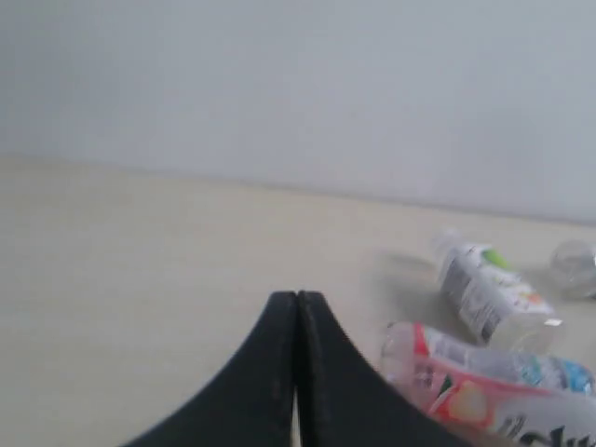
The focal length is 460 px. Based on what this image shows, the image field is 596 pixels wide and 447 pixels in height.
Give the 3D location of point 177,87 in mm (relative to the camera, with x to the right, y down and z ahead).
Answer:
(-166, -162, 642)

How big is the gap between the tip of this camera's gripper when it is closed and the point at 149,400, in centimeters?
27.4

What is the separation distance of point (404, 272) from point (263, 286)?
17.9cm

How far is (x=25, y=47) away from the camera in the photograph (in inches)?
24.00

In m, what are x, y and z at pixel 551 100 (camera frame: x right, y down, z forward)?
(0.377, -0.152, 0.683)

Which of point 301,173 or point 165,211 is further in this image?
point 301,173

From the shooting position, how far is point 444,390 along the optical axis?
32.5 cm

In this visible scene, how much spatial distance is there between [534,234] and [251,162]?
44.6 cm

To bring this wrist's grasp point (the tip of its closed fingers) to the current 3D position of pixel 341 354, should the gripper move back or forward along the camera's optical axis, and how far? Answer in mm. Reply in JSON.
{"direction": "back", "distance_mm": 34}

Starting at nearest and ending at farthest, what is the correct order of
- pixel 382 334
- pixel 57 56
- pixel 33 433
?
pixel 33 433
pixel 382 334
pixel 57 56

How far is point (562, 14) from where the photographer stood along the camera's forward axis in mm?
625

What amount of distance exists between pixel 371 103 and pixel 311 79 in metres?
0.096

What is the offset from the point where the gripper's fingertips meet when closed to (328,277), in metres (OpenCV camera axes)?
(0.034, 0.053, 0.398)

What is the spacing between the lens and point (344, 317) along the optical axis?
0.461 m

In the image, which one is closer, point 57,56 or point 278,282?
point 278,282

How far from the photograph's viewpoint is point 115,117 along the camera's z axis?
0.660 meters

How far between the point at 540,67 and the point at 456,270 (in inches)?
14.29

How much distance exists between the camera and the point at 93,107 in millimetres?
652

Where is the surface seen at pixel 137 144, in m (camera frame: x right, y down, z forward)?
(-0.235, -0.086, 0.682)

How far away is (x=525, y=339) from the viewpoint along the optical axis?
42.0 centimetres

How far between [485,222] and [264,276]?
0.401 metres

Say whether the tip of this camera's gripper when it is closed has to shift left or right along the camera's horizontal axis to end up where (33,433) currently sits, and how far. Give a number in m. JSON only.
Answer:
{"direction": "left", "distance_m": 0.177}

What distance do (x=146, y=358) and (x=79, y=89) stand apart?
0.424m

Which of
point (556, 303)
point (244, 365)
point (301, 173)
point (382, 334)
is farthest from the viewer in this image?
point (301, 173)

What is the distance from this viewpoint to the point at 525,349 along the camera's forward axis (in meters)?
0.427

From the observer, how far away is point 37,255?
48.0cm

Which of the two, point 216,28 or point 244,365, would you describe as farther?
point 216,28
